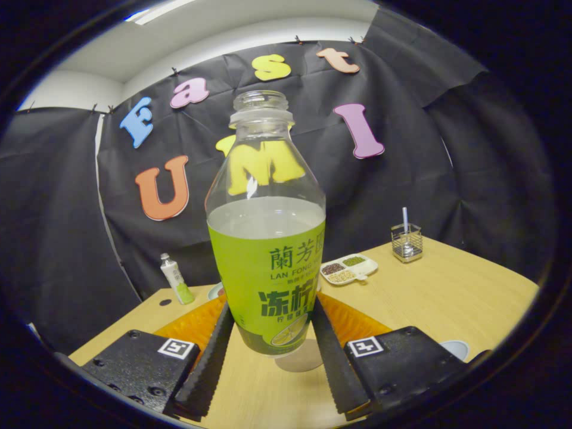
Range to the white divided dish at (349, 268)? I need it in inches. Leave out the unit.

20.6

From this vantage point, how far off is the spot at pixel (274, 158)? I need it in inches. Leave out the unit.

3.3

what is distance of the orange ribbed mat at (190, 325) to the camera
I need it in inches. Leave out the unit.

3.3

